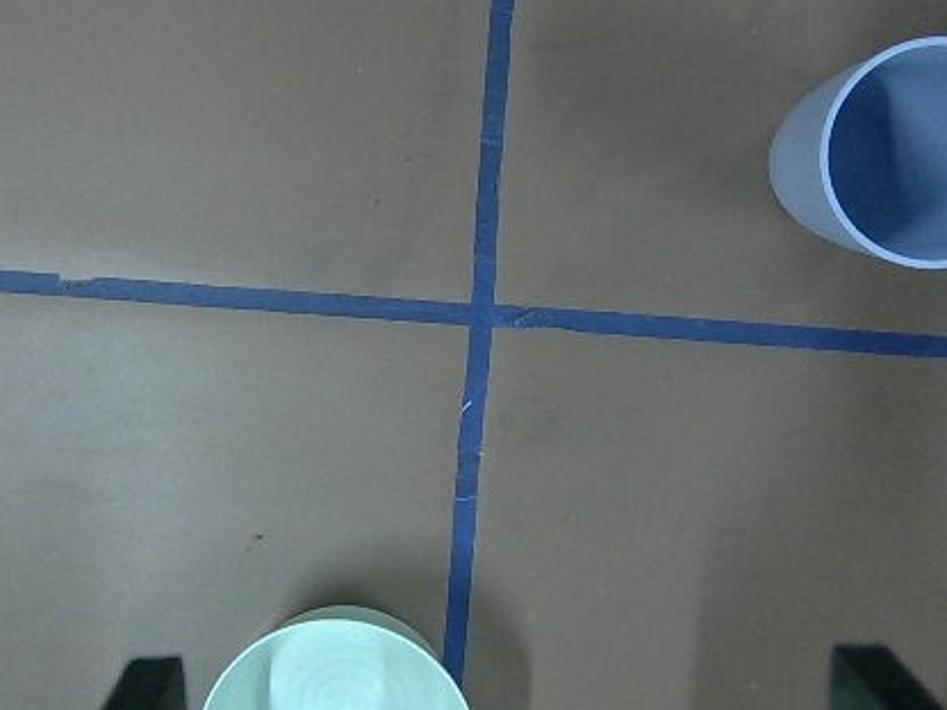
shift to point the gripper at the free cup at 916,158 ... Right by 19 cm, then up by 8 cm
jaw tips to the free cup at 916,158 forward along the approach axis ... 29 cm
